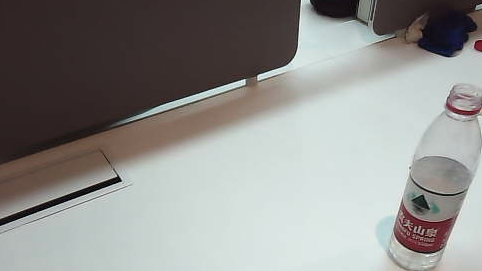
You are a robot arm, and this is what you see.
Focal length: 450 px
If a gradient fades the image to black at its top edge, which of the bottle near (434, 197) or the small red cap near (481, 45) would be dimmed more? The small red cap.
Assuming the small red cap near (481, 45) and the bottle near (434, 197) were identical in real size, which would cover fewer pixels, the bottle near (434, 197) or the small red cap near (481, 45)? The small red cap.
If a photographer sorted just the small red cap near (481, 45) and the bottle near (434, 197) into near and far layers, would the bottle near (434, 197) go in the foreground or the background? The foreground.
